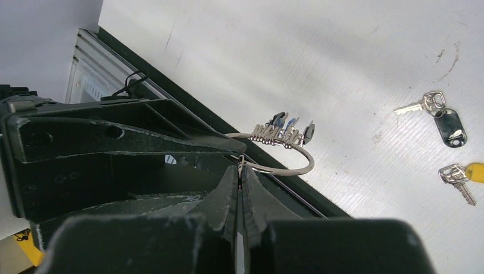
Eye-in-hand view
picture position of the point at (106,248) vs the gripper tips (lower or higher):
Lower.
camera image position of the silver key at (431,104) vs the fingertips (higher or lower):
Higher.
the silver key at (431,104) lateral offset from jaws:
Right: 23.0 cm.
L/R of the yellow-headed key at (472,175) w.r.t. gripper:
Right.
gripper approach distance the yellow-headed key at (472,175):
6.9 cm.
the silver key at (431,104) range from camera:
29.5 cm.
